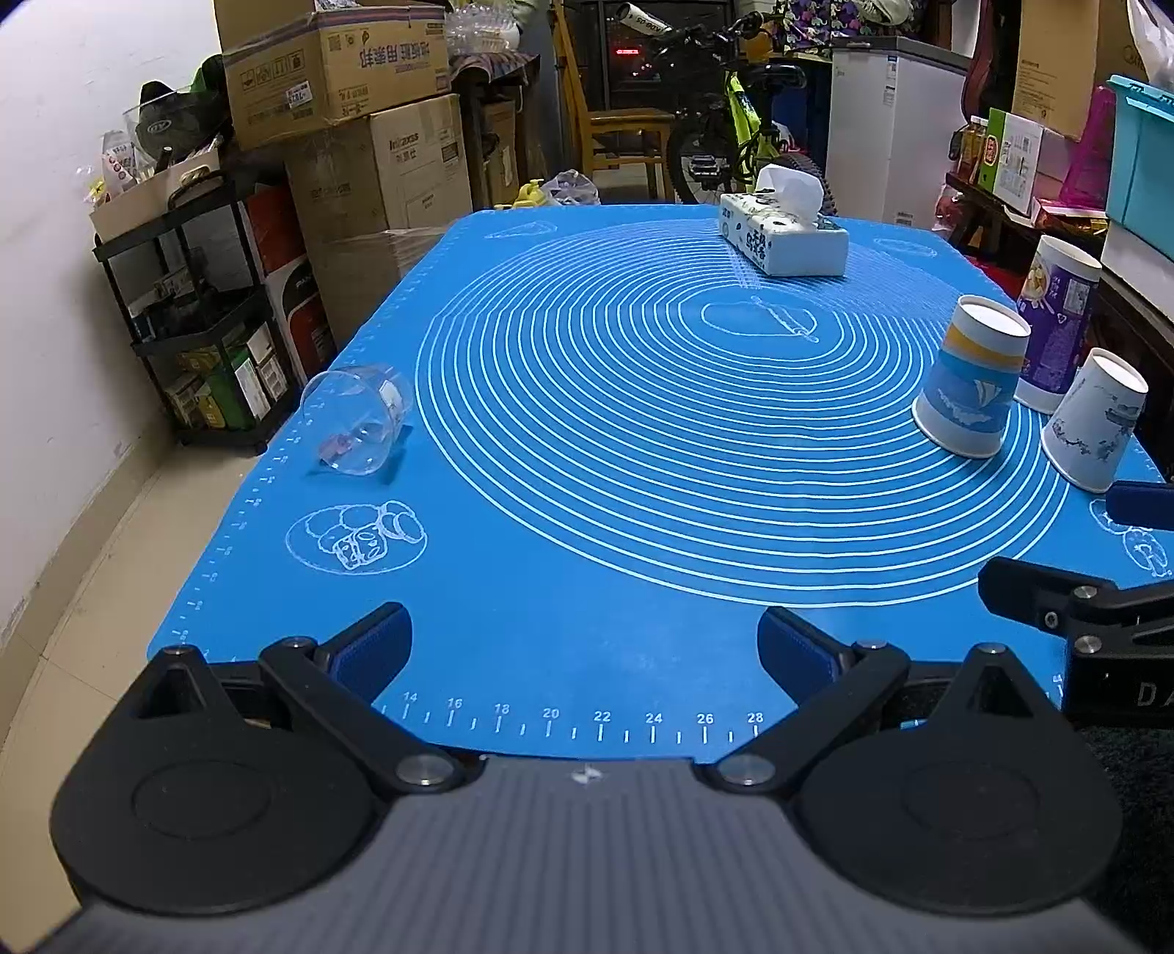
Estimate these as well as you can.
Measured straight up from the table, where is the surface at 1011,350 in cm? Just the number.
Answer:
7.6
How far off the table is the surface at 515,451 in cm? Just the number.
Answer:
0.0
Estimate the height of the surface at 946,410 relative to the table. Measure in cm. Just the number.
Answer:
2.4
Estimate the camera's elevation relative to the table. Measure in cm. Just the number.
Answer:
20.2
